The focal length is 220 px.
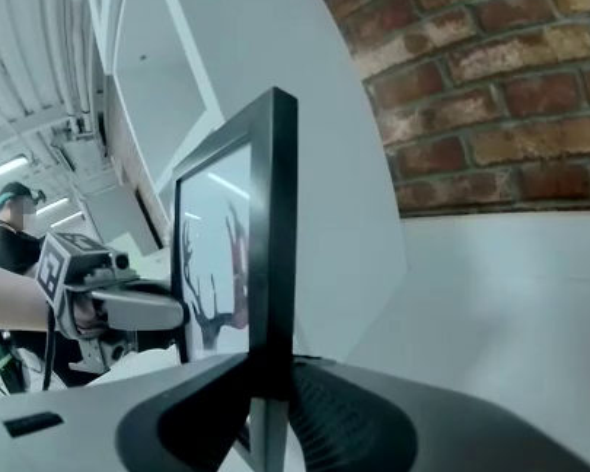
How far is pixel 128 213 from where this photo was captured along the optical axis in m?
1.960

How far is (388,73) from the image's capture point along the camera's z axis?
0.333 m

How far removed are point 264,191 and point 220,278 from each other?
62 millimetres

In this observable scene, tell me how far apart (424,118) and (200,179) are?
15.39 inches

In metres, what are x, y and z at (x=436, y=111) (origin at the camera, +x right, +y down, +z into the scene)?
(0.245, -0.211, 0.321)

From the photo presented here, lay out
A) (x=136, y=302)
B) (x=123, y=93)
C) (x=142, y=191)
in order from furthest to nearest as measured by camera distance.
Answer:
(x=142, y=191), (x=123, y=93), (x=136, y=302)

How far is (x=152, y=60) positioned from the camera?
30.7 cm

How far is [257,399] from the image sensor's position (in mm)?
93

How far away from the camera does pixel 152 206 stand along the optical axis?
74.99 inches

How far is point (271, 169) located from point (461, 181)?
380 millimetres

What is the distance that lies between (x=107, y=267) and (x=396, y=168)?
1.613 ft

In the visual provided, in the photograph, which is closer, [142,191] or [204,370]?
[204,370]

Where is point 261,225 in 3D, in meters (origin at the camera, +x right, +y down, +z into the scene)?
(-0.015, -0.005, 0.099)

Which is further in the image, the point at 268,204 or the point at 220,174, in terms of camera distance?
the point at 220,174

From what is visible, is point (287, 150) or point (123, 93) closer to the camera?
point (287, 150)

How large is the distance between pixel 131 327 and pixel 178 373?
5.25 inches

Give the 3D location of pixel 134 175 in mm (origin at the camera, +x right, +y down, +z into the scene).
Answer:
(-1716, -679, 1966)

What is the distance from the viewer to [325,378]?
0.076 metres

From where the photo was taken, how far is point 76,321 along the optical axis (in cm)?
14.5

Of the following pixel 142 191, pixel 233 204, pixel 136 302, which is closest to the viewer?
pixel 233 204

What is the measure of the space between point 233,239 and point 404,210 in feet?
1.322

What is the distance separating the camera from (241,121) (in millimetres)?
112

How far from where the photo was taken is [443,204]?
1.198 ft
